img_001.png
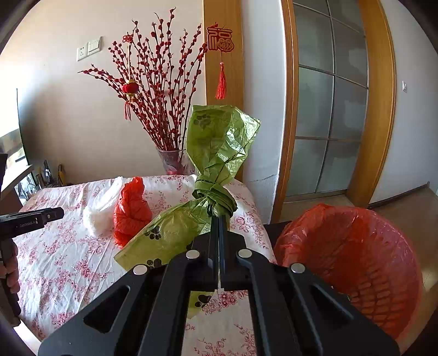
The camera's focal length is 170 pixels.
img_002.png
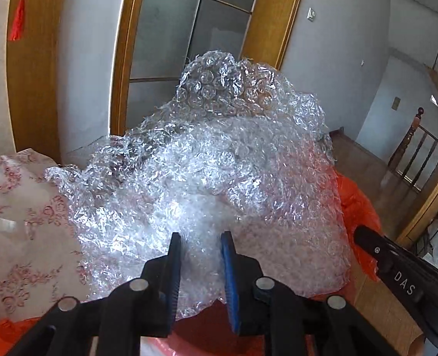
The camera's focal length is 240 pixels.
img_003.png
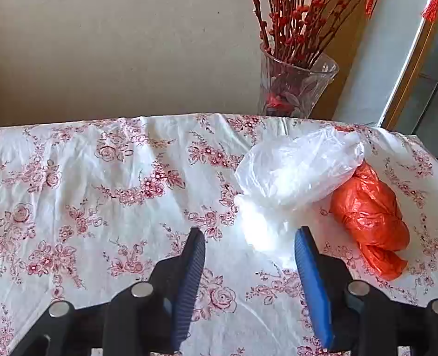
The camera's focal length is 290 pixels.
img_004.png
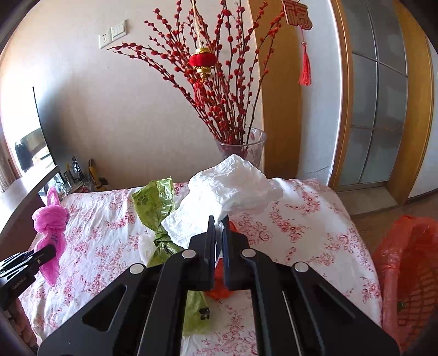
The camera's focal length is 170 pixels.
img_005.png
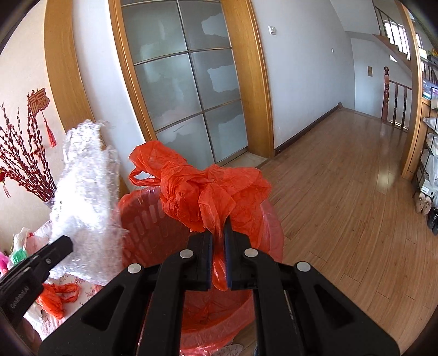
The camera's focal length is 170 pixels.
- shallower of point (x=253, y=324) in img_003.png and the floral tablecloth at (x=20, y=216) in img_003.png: point (x=253, y=324) in img_003.png
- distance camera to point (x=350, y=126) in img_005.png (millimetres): 1945
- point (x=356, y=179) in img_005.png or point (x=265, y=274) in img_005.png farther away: point (x=356, y=179) in img_005.png
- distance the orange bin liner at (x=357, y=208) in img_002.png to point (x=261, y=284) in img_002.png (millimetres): 157
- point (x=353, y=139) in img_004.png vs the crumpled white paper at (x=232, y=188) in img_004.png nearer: crumpled white paper at (x=232, y=188) in img_004.png
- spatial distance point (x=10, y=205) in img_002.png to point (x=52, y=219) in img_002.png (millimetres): 68
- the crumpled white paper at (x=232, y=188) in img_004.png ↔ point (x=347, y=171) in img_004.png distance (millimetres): 1339
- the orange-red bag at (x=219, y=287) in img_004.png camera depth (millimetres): 149
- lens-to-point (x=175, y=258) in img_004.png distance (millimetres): 74
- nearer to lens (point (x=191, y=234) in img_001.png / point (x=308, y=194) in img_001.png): point (x=191, y=234) in img_001.png
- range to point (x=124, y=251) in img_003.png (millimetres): 192
